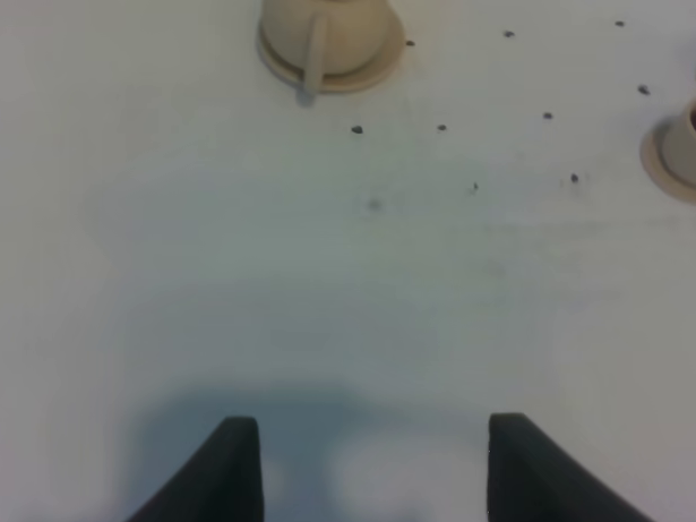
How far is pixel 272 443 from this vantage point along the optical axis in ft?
1.010

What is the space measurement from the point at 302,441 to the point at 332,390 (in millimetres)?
28

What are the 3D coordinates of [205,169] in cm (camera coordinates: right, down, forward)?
(-8.1, -5.2, 38.8)

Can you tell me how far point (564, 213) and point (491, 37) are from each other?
14.8cm

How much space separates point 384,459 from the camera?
12.13 inches

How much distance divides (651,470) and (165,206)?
272 millimetres

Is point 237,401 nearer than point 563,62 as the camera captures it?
Yes

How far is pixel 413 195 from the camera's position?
1.278ft

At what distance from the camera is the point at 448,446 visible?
313mm

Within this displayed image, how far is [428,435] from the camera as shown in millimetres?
315

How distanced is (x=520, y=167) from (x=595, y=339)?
4.46 inches

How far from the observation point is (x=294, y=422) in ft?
1.029

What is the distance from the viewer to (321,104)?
422 millimetres

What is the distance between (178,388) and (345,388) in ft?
0.254

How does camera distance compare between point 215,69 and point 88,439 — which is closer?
point 88,439

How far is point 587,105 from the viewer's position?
17.23 inches

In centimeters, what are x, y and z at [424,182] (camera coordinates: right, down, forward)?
(4.4, -4.5, 39.5)

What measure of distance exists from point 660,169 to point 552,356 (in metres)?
0.145

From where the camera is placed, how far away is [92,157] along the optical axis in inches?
15.21

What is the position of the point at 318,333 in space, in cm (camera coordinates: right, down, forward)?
(-1.4, 3.6, 33.8)
